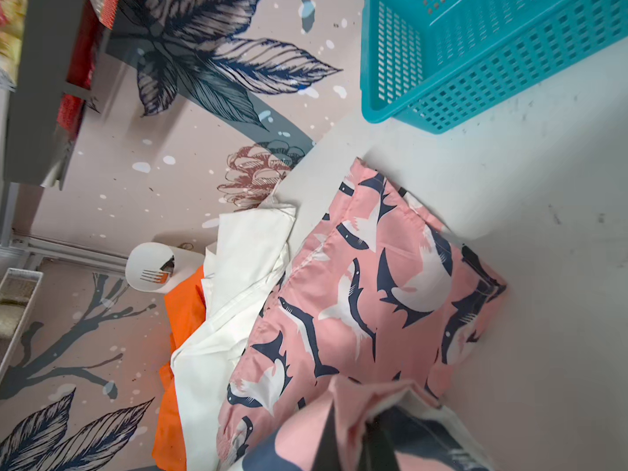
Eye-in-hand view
farthest of the spot at pixel (1, 425) and the spot at pixel (589, 197): The spot at pixel (1, 425).
farther of the spot at pixel (137, 310) and the spot at pixel (359, 20): The spot at pixel (137, 310).
the spot at pixel (315, 180) z distance from camera: 57.4 cm.
